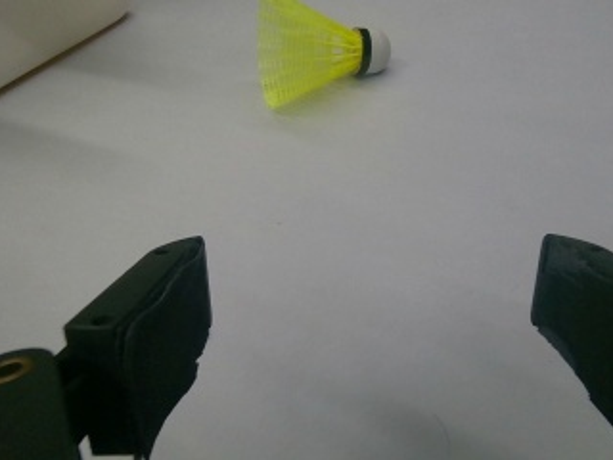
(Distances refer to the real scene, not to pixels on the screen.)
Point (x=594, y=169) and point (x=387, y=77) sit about 0.134m from each other.
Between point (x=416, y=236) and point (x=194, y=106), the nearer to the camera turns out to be point (x=416, y=236).
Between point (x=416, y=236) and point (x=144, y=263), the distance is 0.119m.
